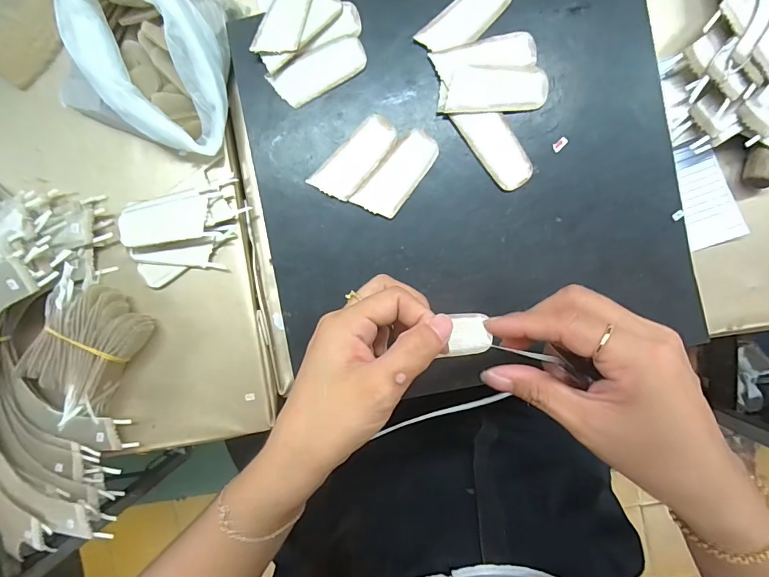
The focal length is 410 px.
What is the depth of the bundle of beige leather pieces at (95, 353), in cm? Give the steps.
Edges: (130, 300), (60, 425)
Physical size ≈ 11.0 cm
Apparent size = √((130 − 60)² + (425 − 300)²) = 143 px
Depth = focal length × physical size / apparent size = 410 × 11.0 / 143 = 31.5 cm
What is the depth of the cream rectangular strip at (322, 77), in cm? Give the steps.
Edges: (277, 93), (362, 45)
Physical size ≈ 7.3 cm
Apparent size = √((362 − 277)² + (93 − 45)²) = 98 px
Depth = focal length × physical size / apparent size = 410 × 7.3 / 98 = 30.5 cm
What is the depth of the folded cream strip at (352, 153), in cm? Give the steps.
Edges: (391, 124), (323, 193)
Physical size ≈ 7.2 cm
Apparent size = √((391 − 323)² + (193 − 124)²) = 97 px
Depth = focal length × physical size / apparent size = 410 × 7.2 / 97 = 30.4 cm
